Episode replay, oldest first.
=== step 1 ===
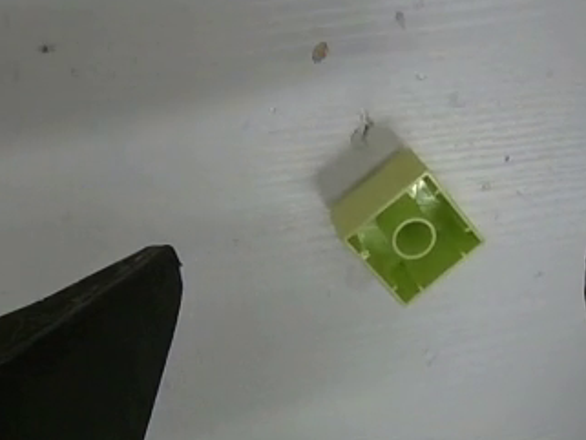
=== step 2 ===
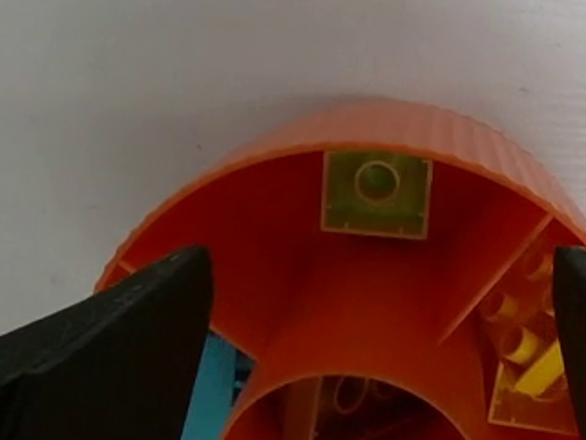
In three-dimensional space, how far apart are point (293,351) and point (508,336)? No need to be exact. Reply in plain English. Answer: Close to 6 cm.
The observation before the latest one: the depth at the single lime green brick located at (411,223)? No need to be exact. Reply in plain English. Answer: Depth: 21 cm.
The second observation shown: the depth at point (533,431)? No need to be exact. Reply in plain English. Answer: 22 cm, roughly.
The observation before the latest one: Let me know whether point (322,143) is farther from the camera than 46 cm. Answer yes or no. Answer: no
